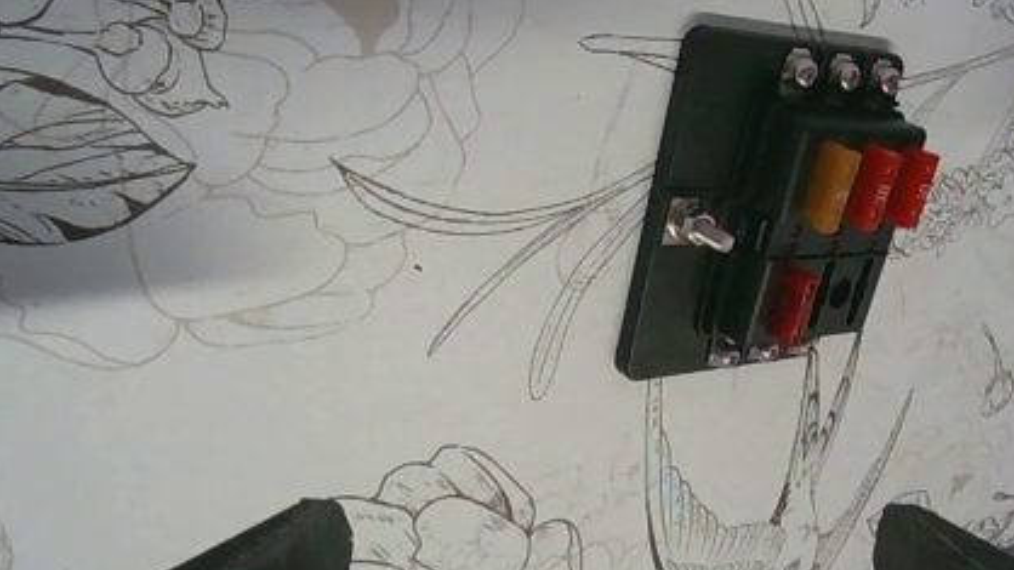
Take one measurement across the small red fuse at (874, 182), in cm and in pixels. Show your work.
Real size: about 1.9 cm
Opposite edges: (861, 228), (884, 149)
Size in pixels = sqrt((884 - 861)^2 + (228 - 149)^2) = 82 px
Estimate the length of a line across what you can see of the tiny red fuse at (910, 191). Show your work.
Real size: about 1.9 cm
Opposite edges: (900, 227), (923, 150)
Size in pixels = sqrt((923 - 900)^2 + (227 - 150)^2) = 80 px
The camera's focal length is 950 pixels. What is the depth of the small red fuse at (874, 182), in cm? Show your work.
Depth = focal length * real size / size in pixels = 950 * 1.9 / 82 = 22.0 cm
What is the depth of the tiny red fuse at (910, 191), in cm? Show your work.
Depth = focal length * real size / size in pixels = 950 * 1.9 / 80 = 22.6 cm
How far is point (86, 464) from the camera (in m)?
0.175
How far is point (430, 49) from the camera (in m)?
0.175
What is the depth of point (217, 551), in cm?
11.8
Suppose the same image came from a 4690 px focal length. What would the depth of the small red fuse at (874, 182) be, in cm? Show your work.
Depth = focal length * real size / size in pixels = 4690 * 1.9 / 82 = 108.7 cm
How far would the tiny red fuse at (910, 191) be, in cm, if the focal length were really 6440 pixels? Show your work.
Depth = focal length * real size / size in pixels = 6440 * 1.9 / 80 = 152.9 cm
